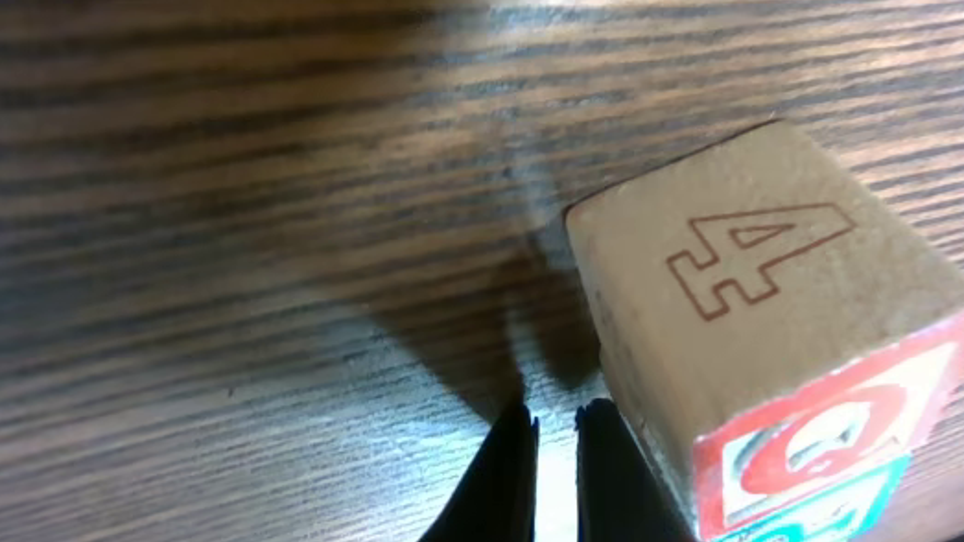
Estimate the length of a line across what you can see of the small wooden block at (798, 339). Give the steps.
Real size ~ 4.0 cm
Opposite edges: (711, 149), (859, 472)
Size in the image = sqrt((859 - 711)**2 + (472 - 149)**2) = 355 px
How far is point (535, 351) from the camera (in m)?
0.085
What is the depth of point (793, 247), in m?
0.058
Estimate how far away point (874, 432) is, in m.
0.062
